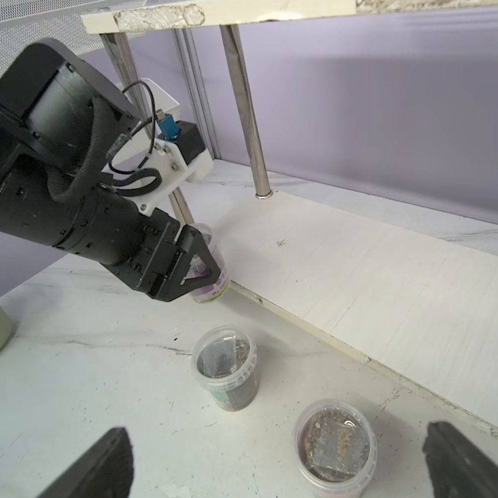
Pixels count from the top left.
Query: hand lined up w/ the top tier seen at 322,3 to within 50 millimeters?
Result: No.
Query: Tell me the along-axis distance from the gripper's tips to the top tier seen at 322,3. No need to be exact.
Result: 14 centimeters.
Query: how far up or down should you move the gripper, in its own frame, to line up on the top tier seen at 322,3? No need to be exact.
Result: Up 11 centimeters.
